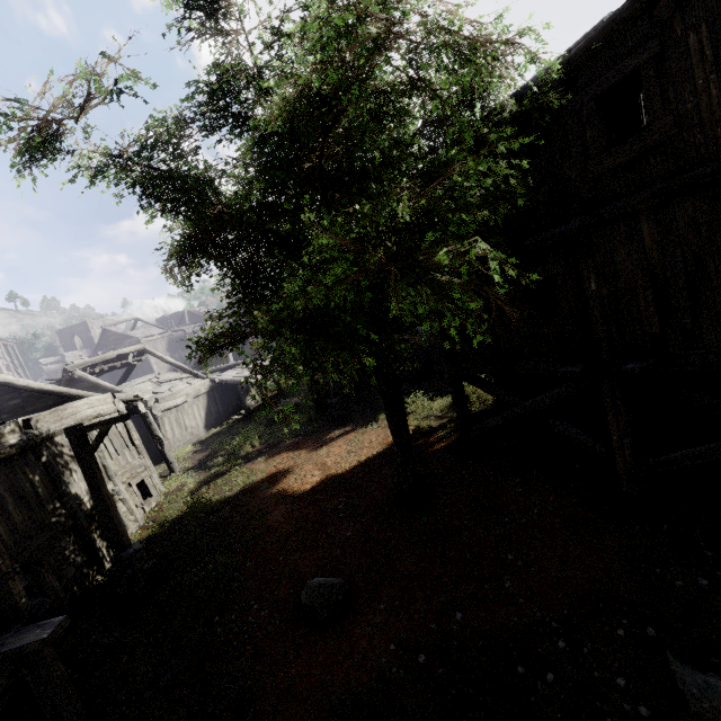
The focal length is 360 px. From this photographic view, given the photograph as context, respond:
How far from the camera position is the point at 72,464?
37.3 feet

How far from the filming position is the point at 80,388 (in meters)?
21.0

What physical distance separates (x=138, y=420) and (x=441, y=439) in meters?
17.0

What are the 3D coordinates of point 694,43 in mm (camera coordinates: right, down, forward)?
(4712, -4474, 5086)

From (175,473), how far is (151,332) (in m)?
35.9

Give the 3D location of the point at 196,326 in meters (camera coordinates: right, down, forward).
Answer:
(-24.30, -5.09, 53.44)

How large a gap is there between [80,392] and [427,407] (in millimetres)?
14363

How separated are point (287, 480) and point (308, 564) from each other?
504 cm

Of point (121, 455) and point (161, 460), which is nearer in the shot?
point (121, 455)

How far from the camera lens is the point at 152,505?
14.7m

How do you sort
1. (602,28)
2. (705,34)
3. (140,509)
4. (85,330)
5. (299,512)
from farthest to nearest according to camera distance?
(85,330) → (140,509) → (299,512) → (602,28) → (705,34)

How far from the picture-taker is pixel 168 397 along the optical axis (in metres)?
21.0

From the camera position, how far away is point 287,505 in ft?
39.3

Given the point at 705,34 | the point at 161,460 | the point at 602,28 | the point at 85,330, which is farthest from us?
the point at 85,330

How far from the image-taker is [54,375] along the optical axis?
55625 mm

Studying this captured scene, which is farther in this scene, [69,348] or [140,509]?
[69,348]

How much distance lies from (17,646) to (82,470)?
15.0 feet

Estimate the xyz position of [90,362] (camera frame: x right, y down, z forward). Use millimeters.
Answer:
(-16115, 101, 21531)

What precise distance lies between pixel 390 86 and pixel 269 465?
47.0ft

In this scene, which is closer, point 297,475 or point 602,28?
point 602,28

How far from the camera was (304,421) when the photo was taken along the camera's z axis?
788 inches

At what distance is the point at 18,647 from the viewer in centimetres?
537

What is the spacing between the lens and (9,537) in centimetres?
863
